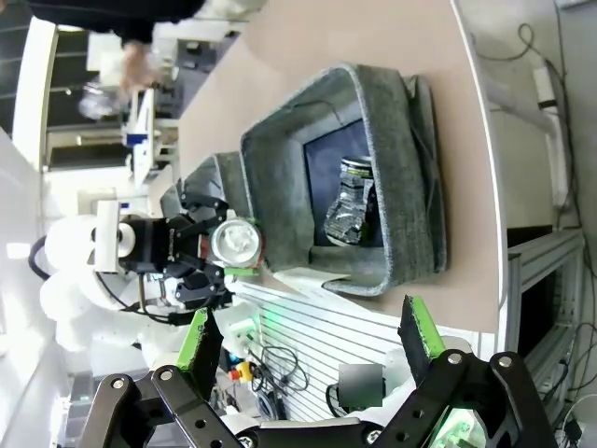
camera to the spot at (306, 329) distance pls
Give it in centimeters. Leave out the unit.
86.9
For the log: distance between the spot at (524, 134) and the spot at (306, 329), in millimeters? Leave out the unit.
858
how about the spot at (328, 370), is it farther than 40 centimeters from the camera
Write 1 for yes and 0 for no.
1
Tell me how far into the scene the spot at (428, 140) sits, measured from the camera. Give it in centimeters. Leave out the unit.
33.0
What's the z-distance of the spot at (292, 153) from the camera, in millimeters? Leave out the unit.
541
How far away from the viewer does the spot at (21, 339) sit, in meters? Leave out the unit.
3.131
